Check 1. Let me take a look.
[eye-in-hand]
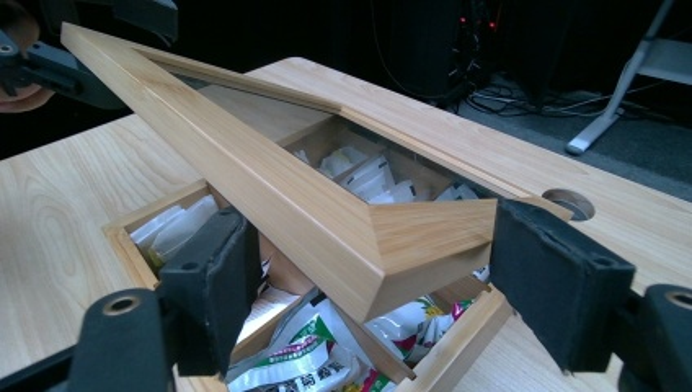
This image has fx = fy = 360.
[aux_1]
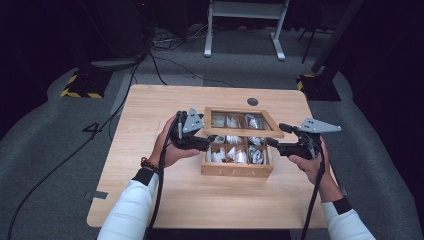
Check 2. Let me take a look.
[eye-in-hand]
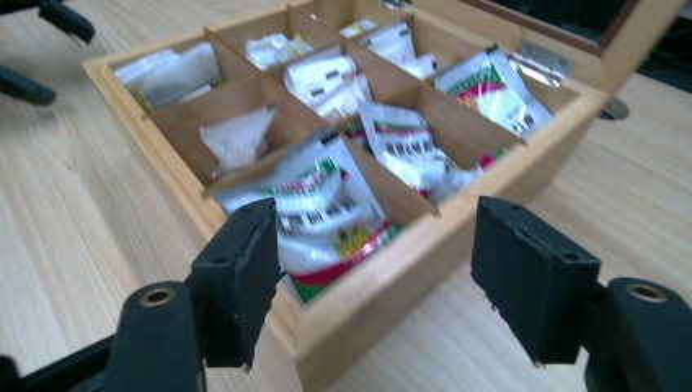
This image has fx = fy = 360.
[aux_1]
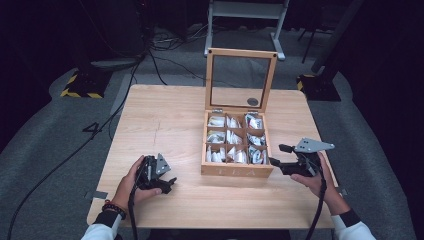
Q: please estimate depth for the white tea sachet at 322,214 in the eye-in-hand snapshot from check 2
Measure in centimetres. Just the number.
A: 16.0
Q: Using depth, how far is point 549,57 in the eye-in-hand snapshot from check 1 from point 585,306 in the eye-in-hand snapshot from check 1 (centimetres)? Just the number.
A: 176.8
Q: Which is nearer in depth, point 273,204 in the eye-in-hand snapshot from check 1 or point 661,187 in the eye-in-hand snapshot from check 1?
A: point 273,204 in the eye-in-hand snapshot from check 1
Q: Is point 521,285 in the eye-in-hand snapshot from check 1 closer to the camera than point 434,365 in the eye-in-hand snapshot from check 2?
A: yes
